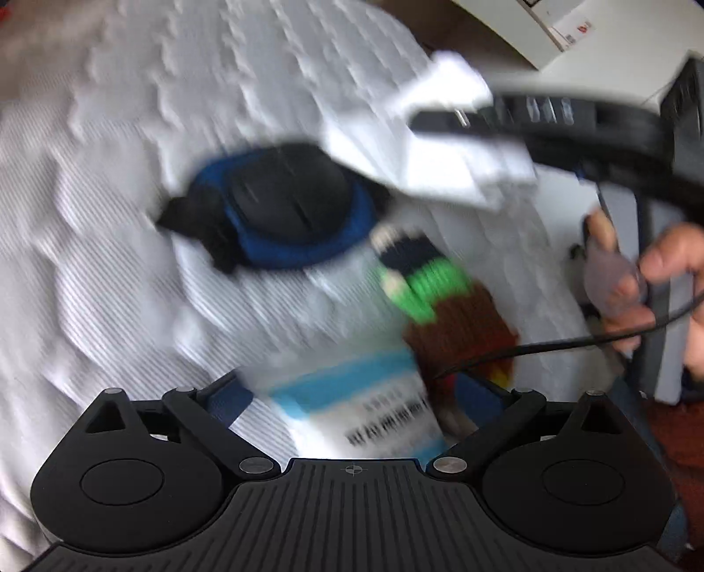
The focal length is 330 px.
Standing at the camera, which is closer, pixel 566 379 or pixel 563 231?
pixel 566 379

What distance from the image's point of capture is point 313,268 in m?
0.197

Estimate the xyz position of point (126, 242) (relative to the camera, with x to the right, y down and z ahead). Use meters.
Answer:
(-0.120, -0.026, 0.144)

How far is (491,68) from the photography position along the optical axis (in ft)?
3.847

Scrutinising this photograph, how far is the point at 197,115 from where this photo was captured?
0.637 ft

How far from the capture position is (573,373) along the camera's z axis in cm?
33.6

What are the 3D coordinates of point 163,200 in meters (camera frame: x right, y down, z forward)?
(-0.109, -0.052, 0.162)

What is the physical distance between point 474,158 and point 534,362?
9.01 inches

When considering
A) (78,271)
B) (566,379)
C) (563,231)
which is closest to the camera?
(78,271)

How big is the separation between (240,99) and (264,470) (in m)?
0.260

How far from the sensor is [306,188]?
0.191 meters

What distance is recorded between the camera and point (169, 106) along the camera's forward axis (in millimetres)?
185

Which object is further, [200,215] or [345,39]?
[345,39]

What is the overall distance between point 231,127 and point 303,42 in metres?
0.203

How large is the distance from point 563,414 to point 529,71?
1.548 meters

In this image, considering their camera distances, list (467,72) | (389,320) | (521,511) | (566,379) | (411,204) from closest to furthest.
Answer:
(521,511) < (467,72) < (389,320) < (411,204) < (566,379)

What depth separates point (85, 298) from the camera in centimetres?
12.3

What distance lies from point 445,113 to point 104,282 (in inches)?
7.89

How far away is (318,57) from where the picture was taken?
30.2 cm

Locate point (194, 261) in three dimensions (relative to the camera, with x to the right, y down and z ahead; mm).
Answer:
(-84, -16, 162)

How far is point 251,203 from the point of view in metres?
0.173

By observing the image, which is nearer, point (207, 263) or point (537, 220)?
point (207, 263)

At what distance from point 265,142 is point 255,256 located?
0.100m
